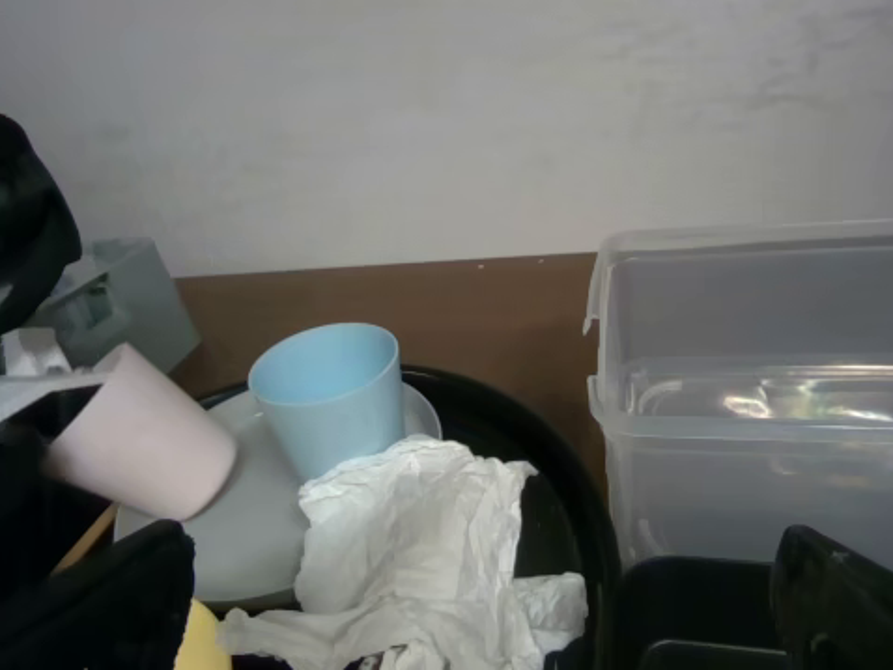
If the gripper's fingertips can travel only 36 centimetres, is the blue cup within reach? Yes
Is the direct distance between the plate seen at (245, 530) and the gripper's fingertips over 13 centimetres? Yes
